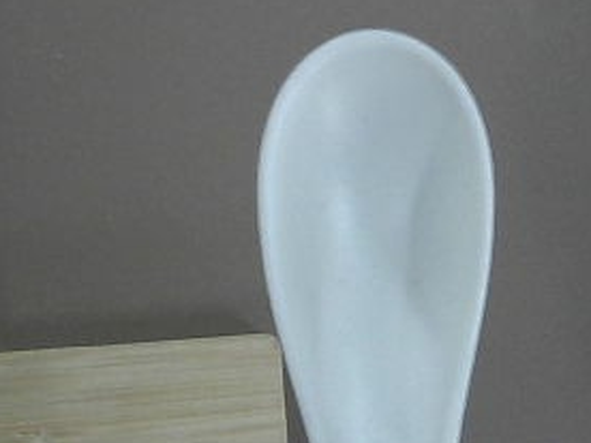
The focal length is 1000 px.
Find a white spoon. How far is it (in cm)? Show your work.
Position in the image: (375, 161)
Edge pixels: (281, 335), (476, 335)
Size in the image = 476 - 281 = 195 px
Physical size: about 3.1 cm
Distance = focal length * physical size / size in the image = 1000 * 3.1 / 195 = 15.9 cm
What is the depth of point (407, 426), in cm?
14.5
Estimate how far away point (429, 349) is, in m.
0.154
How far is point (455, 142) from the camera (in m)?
0.183
